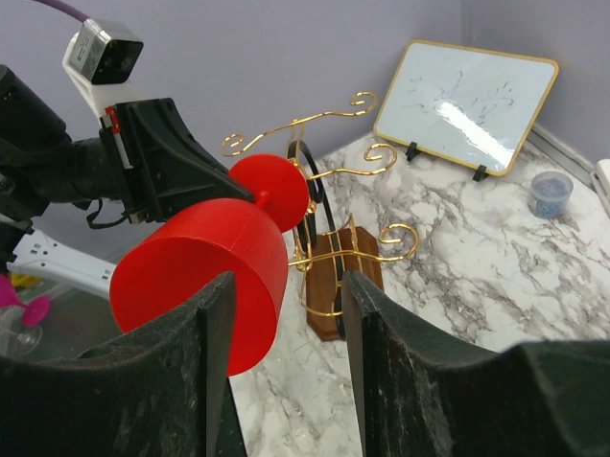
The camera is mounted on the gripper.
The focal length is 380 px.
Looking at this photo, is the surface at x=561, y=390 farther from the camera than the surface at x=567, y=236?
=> No.
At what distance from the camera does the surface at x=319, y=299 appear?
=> Roughly 66.4 centimetres.
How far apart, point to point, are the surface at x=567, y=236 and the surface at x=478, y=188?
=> Roughly 16.8 centimetres.
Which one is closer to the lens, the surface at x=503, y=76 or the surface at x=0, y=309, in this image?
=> The surface at x=503, y=76.
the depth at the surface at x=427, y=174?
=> Roughly 76.1 centimetres.
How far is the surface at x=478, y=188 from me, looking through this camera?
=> Roughly 70.5 centimetres.
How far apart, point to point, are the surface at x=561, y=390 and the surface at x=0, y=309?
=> Roughly 110.7 centimetres.
